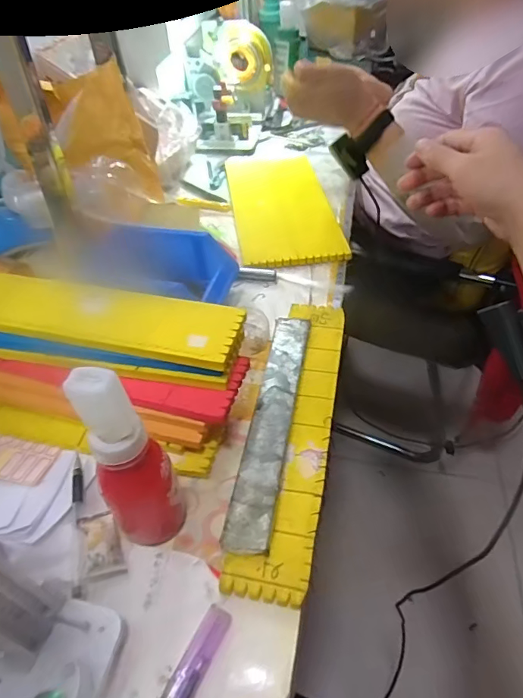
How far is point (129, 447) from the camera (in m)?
0.31
